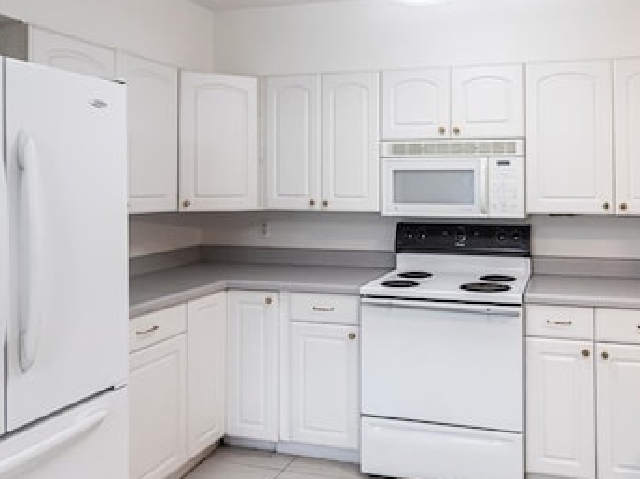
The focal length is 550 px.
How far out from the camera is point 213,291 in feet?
9.50

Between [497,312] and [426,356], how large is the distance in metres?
0.40

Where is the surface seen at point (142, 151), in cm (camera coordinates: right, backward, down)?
(-83, -287, -43)

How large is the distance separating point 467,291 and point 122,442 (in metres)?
1.45

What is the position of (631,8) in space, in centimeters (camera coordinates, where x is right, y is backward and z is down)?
(159, -254, -119)

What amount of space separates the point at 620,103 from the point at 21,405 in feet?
8.49

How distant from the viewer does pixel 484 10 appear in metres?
2.85

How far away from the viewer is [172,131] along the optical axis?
3054 millimetres

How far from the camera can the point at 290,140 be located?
10.5 ft

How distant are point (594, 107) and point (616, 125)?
0.46 ft

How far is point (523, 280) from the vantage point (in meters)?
2.65

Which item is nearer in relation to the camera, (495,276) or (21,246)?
(21,246)

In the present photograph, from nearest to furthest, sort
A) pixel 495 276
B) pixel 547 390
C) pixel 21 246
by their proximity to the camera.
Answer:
pixel 21 246 < pixel 547 390 < pixel 495 276

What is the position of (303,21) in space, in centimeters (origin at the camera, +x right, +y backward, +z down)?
(-8, -335, -131)

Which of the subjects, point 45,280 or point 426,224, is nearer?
point 45,280

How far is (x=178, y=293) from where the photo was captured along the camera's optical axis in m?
2.67

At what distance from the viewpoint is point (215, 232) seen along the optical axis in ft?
12.3

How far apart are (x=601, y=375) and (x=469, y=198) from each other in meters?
1.05

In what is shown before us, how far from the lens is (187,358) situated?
273cm

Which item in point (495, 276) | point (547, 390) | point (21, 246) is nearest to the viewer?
point (21, 246)

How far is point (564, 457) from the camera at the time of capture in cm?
228

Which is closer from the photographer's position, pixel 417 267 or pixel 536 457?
pixel 536 457

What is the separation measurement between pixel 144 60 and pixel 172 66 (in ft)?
1.00
